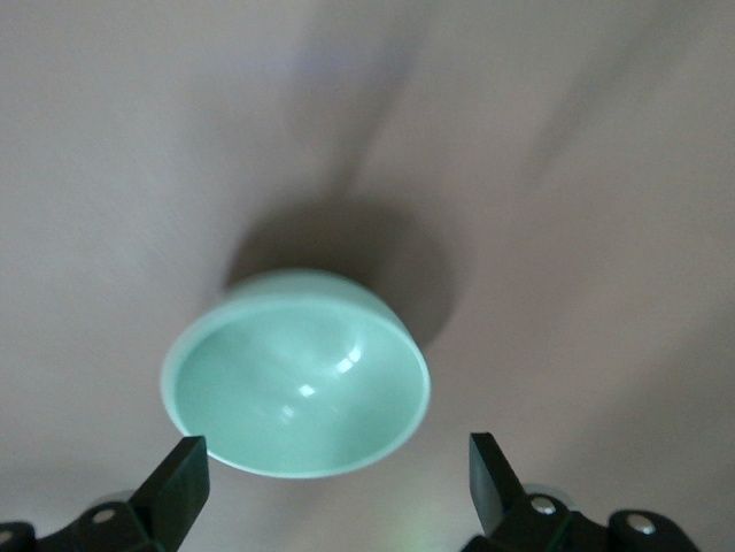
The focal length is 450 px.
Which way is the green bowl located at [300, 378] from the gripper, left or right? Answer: Left.
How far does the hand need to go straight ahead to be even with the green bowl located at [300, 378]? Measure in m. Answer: 0.111 metres.
